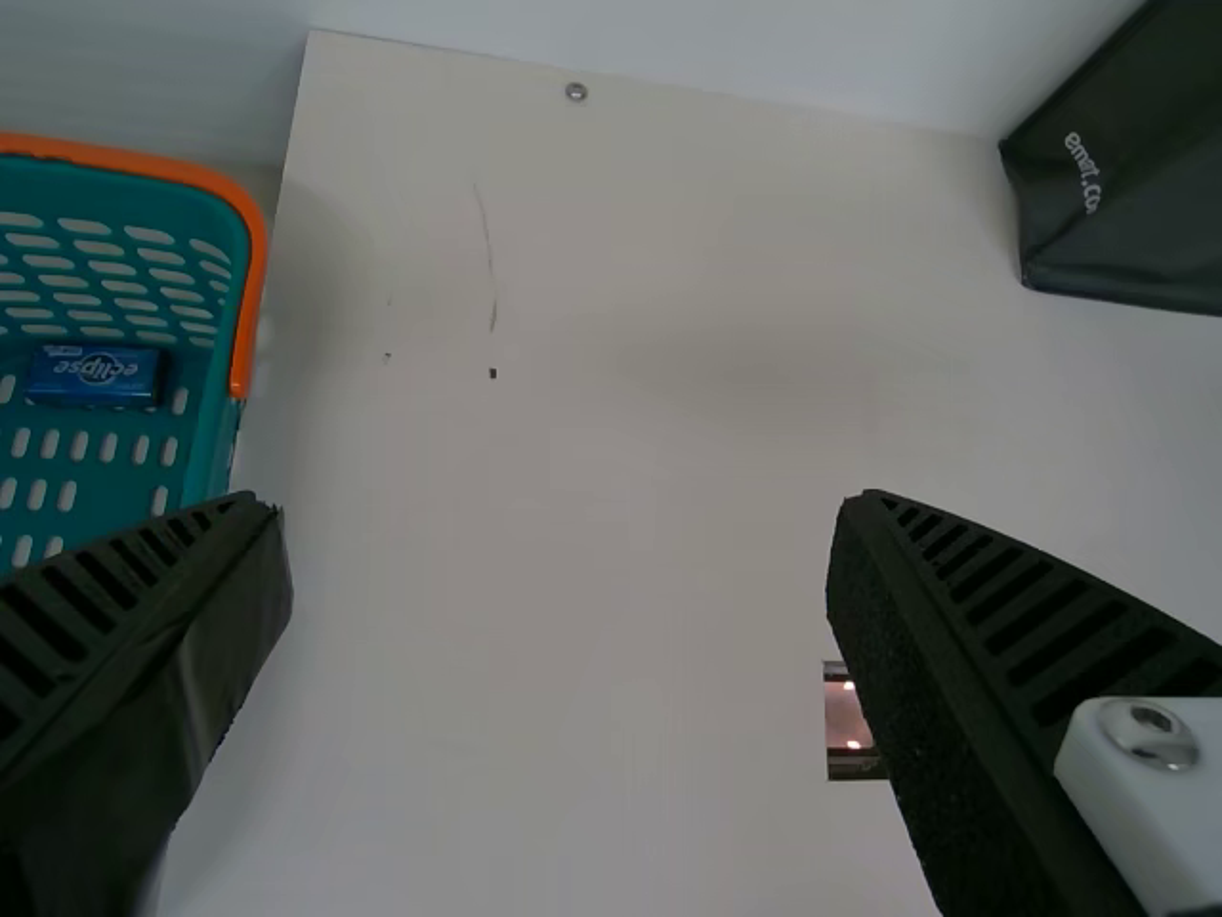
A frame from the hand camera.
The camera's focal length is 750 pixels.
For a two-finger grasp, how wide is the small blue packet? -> 1.6 inches
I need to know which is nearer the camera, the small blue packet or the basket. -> The basket
